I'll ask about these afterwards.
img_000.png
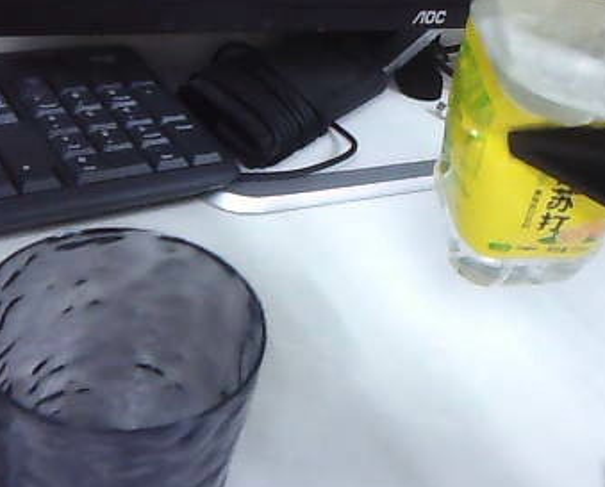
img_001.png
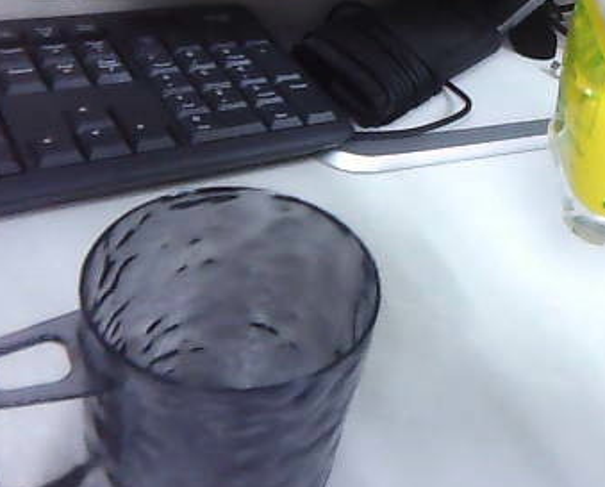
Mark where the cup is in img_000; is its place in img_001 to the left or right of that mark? right
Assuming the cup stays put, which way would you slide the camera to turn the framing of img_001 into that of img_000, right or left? right
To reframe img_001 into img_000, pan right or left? right
